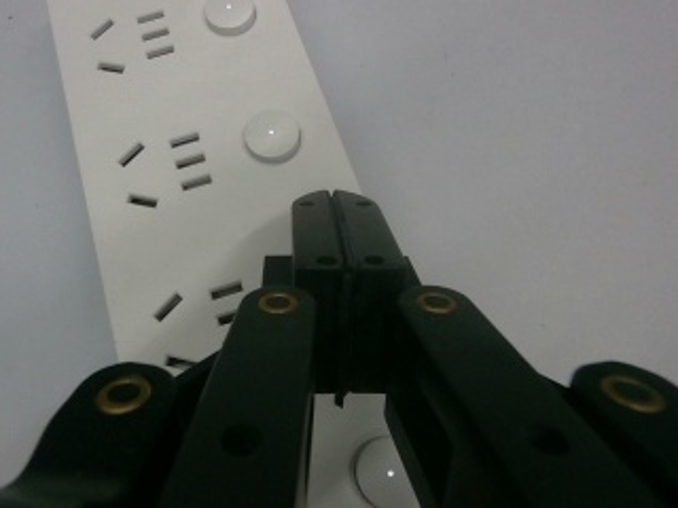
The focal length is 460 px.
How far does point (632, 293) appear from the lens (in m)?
0.147

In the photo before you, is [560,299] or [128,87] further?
[560,299]

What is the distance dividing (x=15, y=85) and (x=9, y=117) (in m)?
0.013

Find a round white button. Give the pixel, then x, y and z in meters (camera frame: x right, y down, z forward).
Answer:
(272, 136), at (-0.017, -0.030, 0.117)

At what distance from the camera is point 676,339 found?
14.3 centimetres

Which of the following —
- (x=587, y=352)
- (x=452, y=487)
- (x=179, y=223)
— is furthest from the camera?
(x=587, y=352)

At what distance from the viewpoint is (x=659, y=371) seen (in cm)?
14.0

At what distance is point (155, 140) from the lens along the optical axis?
0.382 feet

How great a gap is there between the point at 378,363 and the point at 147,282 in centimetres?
5.8

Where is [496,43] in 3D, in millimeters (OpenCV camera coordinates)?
(57, -77, 173)

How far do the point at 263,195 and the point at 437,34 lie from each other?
10.5cm

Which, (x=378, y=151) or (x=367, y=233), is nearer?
(x=367, y=233)

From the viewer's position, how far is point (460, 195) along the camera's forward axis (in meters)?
0.154

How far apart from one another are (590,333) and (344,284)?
0.097m

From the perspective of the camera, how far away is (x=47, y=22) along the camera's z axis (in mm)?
164

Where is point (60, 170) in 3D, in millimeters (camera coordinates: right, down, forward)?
(-94, -28, 147)

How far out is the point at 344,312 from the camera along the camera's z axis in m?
0.082

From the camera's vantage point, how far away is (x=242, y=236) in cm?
11.0
